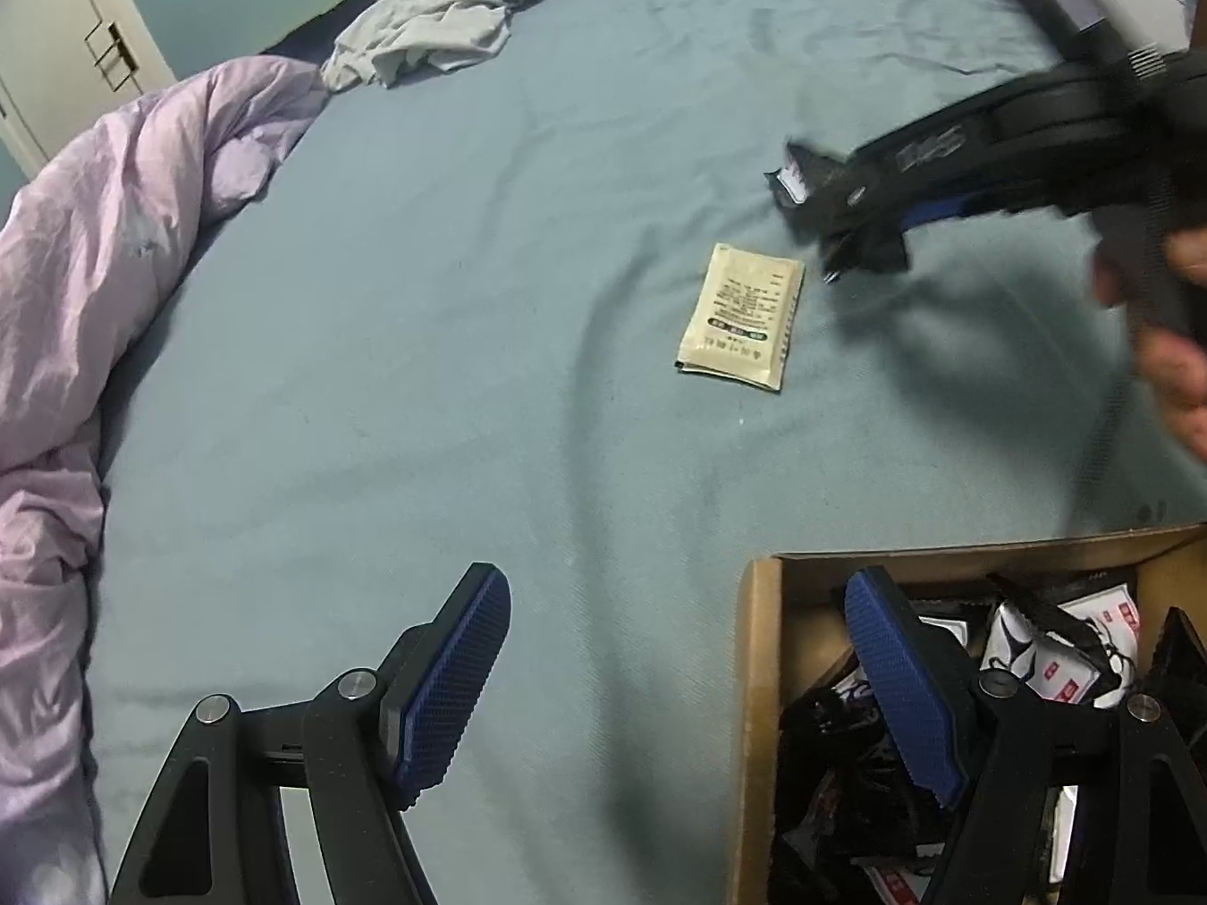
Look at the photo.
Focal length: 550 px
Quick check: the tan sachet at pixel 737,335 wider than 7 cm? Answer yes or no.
no
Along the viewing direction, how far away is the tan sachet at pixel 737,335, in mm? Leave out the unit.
247
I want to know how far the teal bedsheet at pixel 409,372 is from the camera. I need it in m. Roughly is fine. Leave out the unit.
0.27
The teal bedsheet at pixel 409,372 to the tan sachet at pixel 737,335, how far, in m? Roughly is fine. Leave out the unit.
0.17
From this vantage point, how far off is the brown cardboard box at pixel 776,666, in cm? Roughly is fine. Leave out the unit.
12
